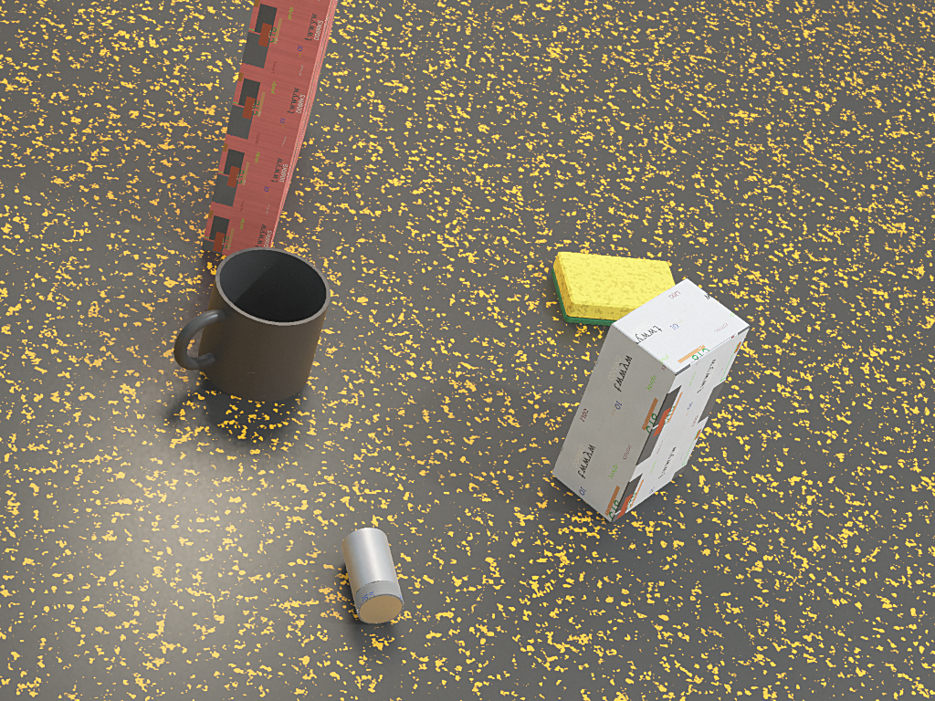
Quick one: depth of the box at (x=648, y=398)?

roughly 1.49 m

Which sits in front relative to the camera, the battery at (x=372, y=576) or the sponge at (x=606, y=286)?

the battery

Find the distance between the mug at (x=254, y=343) and the camera.

roughly 1.53 m

What depth does the camera see the spot at pixel (x=726, y=93) at?

roughly 2.06 m

Estimate the camera's range to the spot at pixel (x=685, y=80).

roughly 2.06 m

Depth reading at the spot at pixel (x=221, y=209)?

roughly 1.65 m

